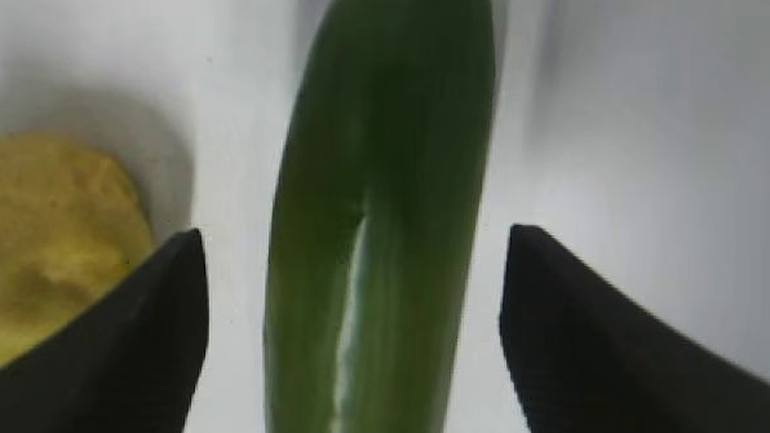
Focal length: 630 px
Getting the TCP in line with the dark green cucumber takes 0.6 centimetres to the right and 1.8 centimetres up.
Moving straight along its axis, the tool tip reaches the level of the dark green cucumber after 1.0 centimetres.
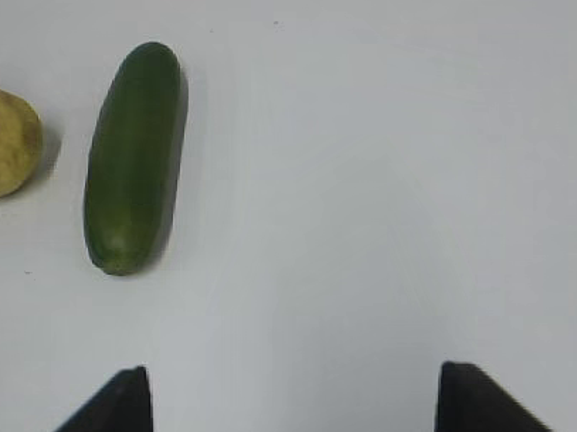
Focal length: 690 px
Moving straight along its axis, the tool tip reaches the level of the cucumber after 28.9 centimetres.
